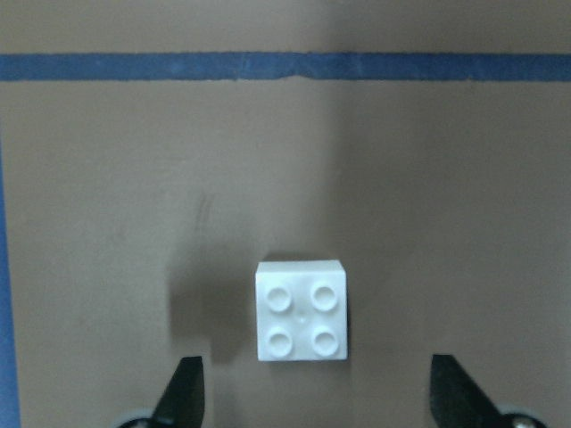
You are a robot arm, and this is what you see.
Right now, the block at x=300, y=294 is 3.2cm from the gripper tips.
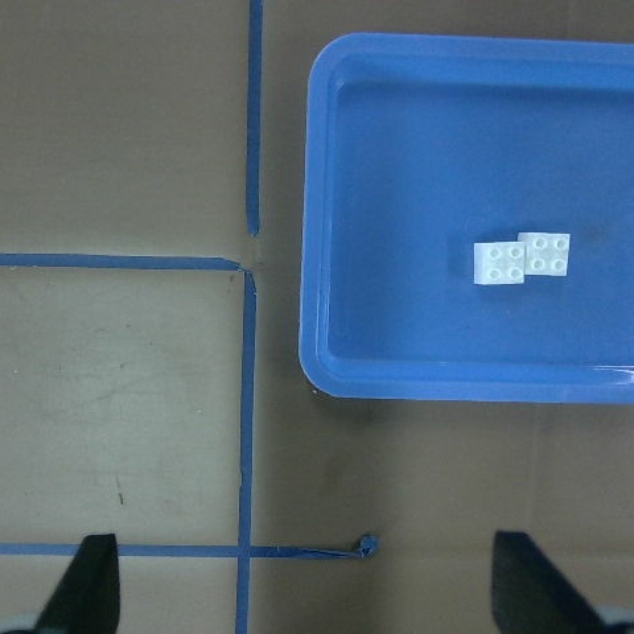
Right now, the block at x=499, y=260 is 36.2cm from the gripper tips.
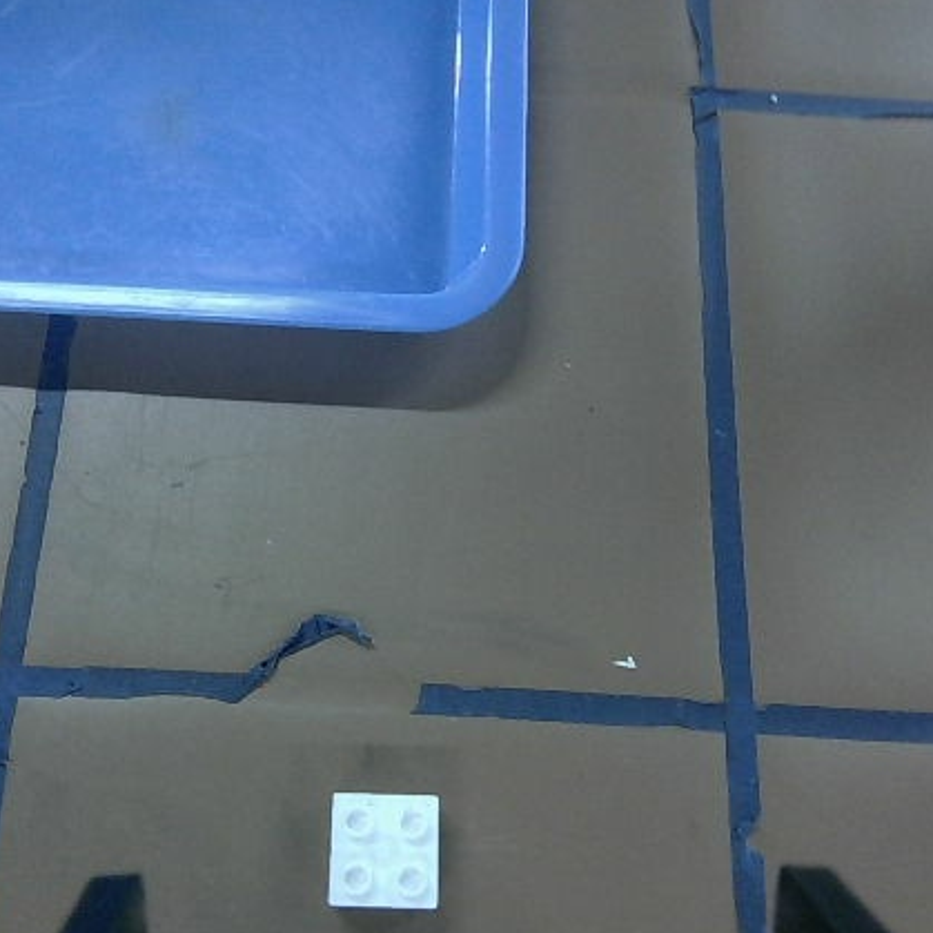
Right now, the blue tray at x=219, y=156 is 31.8cm from the gripper tips.
